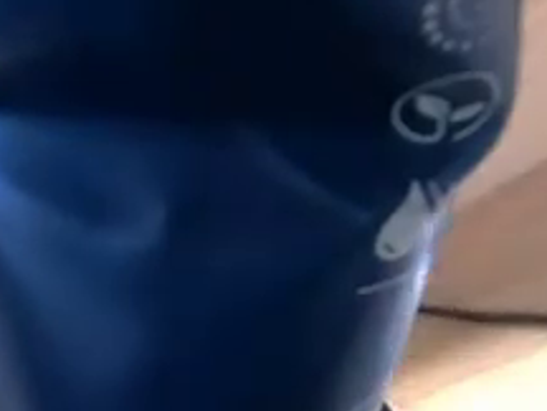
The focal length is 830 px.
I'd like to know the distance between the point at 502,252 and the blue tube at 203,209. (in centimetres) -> 42.5cm.
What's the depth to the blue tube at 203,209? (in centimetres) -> 4.9cm.
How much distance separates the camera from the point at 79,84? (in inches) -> 1.9in.
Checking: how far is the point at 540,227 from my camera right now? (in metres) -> 0.453m.
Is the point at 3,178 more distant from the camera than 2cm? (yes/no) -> Yes.
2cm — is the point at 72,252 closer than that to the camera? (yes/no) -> No.
